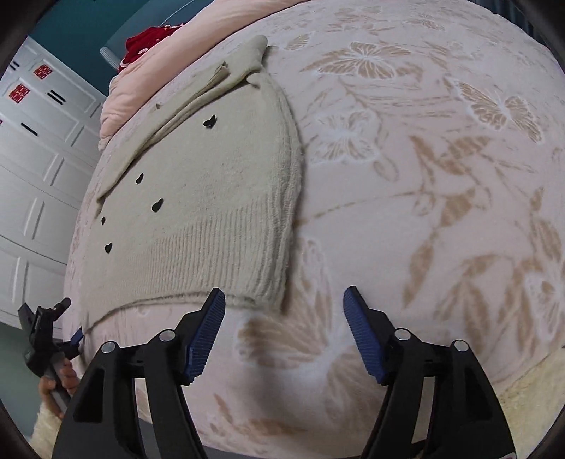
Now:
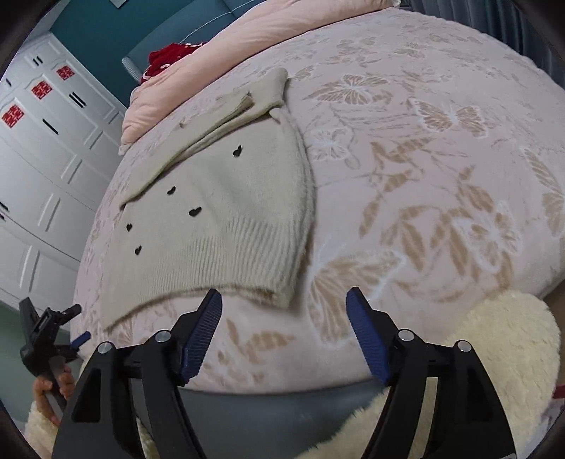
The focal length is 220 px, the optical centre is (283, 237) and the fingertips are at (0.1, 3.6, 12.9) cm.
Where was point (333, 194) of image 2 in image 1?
[359, 223]
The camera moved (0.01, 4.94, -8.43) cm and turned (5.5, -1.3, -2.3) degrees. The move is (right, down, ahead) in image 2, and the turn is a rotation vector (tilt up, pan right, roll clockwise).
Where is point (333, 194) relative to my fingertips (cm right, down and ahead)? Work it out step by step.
Same point in image 1: (359, 223)
Lens distortion: small
Corrected for the turn = (359, 223) rotated by (-5.5, 1.3, 2.3) degrees = (365, 247)
Parallax in y = 247 - 194 = 53 px
Pixels from centre = 247 - 237 = 10 px
Depth = (focal length · move down - pixels from centre · move ahead) / parallax = (220 · 4.94 - 10 · (-8.43)) / 53 = (1086.8 - (-84.3)) / 53 = 1171.1 / 53 = 22.1 cm
Right of the camera ≈ 5.1 cm
Down from the camera ≈ -4.5 cm
Offset = (right, down, depth) - fingertips = (5.1, -4.5, 22.1) - (0.1, 3.6, 12.9) = (5.0, -8.1, 9.2) cm
Between the fingers? no
